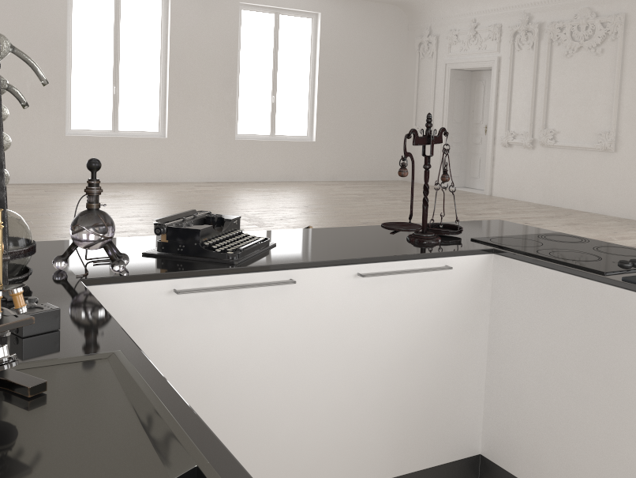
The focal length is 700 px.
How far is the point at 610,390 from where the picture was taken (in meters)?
2.16

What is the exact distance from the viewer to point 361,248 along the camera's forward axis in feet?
8.02

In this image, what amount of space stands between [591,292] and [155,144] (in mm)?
11370

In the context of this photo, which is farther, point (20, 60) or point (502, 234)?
point (20, 60)

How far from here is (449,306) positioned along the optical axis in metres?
2.50

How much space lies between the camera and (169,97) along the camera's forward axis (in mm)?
12694

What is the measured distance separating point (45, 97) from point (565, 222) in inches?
338

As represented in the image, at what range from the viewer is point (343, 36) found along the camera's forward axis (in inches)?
560

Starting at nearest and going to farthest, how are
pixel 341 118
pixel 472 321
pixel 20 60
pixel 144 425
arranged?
1. pixel 144 425
2. pixel 472 321
3. pixel 20 60
4. pixel 341 118

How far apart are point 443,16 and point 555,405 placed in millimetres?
12753

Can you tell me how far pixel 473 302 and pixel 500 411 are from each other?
0.41 metres

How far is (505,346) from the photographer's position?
254 cm

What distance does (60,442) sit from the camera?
0.98 meters

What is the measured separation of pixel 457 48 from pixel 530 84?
2.17 meters

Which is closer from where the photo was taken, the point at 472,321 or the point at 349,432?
the point at 349,432

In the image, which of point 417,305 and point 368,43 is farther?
point 368,43

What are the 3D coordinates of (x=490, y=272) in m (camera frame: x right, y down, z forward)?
(0.63, 0.12, 2.57)

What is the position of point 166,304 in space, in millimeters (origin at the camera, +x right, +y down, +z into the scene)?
(-423, 181, 1984)

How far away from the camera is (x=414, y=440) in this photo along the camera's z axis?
99.4 inches

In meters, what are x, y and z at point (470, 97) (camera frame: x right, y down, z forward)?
(3.17, -2.93, 14.24)

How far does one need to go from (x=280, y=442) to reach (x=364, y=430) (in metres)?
0.31

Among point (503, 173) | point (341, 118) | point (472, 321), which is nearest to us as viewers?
point (472, 321)

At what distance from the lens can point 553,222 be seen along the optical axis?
32.2 ft
